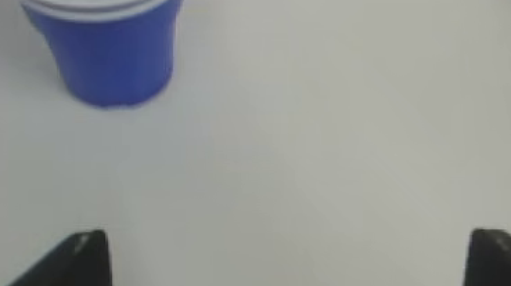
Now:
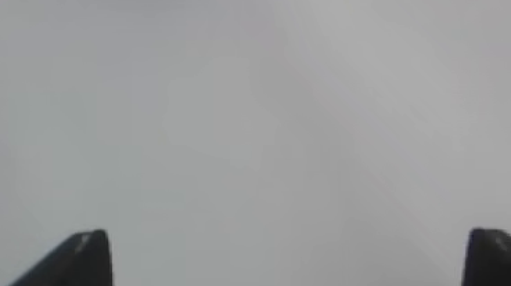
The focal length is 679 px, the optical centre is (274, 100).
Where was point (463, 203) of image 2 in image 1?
out of view
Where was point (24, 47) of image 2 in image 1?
out of view
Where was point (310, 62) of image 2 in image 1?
out of view
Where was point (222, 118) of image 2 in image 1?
out of view
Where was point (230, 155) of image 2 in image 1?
out of view
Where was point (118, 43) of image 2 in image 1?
out of view
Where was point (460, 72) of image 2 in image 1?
out of view
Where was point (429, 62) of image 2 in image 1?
out of view
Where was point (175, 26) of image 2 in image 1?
out of view
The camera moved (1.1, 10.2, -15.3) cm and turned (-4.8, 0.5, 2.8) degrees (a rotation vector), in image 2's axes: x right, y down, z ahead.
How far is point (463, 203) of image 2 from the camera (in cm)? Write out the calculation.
Match in image 1: out of view, so can't triangulate
Estimated depth ≈ 38.3 cm
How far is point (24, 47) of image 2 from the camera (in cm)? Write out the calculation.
Match in image 1: out of view, so can't triangulate
Estimated depth ≈ 41.0 cm
